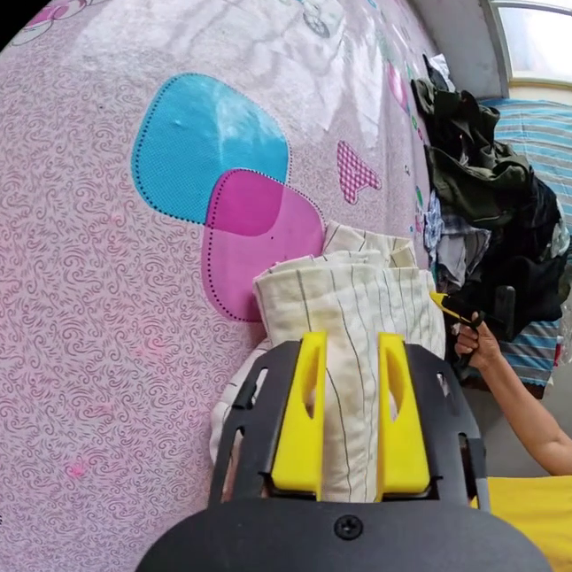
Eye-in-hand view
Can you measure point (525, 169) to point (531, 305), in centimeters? 56.9 cm.
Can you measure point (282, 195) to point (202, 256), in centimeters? 8.9 cm.
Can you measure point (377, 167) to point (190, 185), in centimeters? 28.1 cm.
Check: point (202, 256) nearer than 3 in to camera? No.
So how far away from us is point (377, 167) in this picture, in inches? 13.1 in.
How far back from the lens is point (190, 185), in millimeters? 153 mm.
